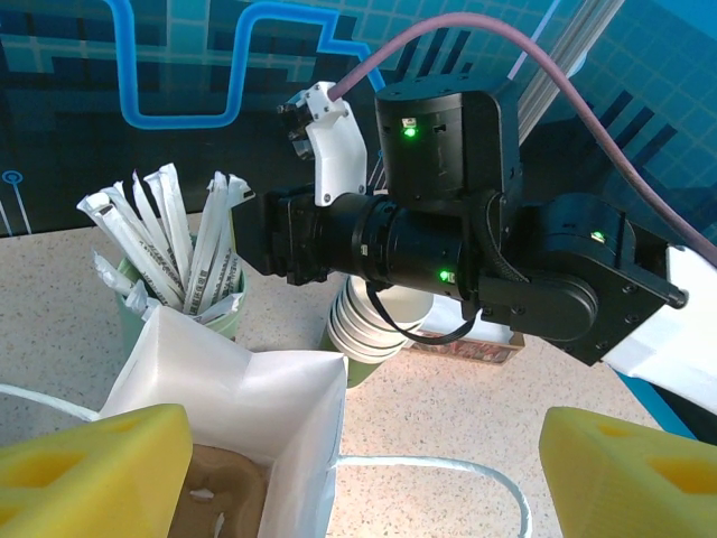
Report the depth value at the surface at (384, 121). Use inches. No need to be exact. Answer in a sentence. Looking through the camera, the surface at (384, 121) is about 9 inches away.
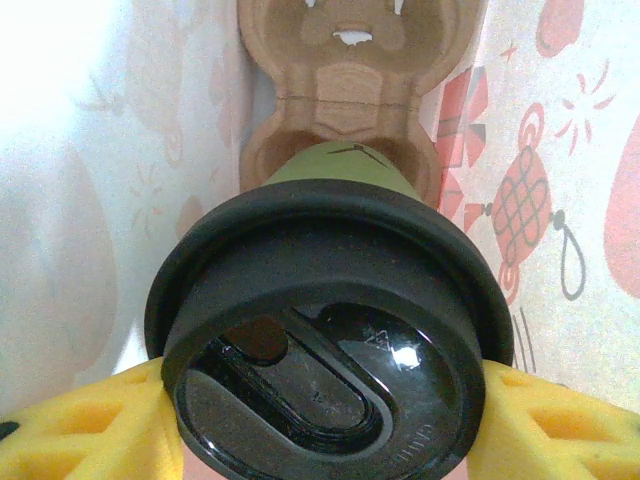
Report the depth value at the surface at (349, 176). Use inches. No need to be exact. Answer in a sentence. Looking through the camera, the surface at (349, 176) is about 4 inches away.
